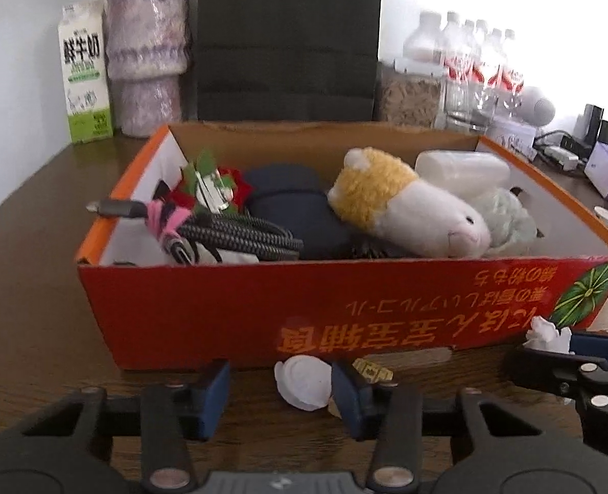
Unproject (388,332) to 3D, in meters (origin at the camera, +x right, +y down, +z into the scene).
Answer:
(0.043, 0.043, 0.188)

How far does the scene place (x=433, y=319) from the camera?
0.186 metres

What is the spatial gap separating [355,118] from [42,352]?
1.632 ft

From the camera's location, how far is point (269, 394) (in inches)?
7.17

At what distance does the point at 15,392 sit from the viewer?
0.524 feet

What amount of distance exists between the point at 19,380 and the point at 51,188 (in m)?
0.297

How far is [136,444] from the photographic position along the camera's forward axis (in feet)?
0.484

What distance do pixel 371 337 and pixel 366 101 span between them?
1.428 ft

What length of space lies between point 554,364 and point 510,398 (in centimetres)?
6.1

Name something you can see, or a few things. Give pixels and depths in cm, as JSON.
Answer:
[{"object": "plush toy", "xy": [408, 207], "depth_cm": 24.8}, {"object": "red cardboard box", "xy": [337, 299], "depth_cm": 16.7}]

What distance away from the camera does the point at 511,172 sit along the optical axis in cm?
32.9

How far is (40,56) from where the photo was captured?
52.2 cm

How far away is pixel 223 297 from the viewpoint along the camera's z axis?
0.158 metres

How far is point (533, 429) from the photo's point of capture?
0.222ft

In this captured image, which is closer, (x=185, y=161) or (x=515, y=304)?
(x=515, y=304)

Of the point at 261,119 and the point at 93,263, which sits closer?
the point at 93,263

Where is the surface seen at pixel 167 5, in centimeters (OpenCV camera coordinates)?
(-18.5, -34.5, 43.5)
